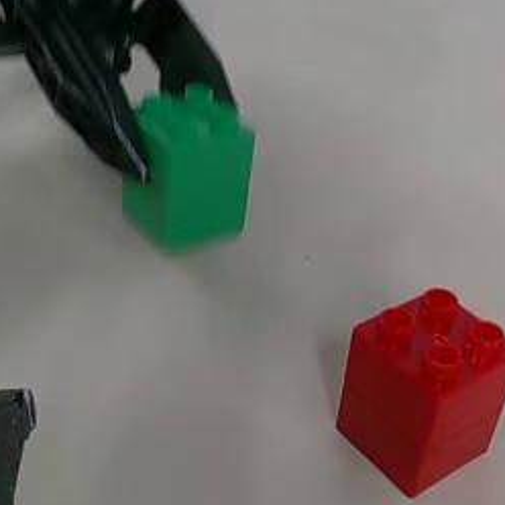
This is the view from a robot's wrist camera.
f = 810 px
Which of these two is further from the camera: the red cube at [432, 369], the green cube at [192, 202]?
the green cube
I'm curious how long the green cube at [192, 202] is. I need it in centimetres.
5.5 centimetres
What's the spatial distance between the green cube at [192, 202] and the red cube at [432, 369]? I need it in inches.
4.4 inches
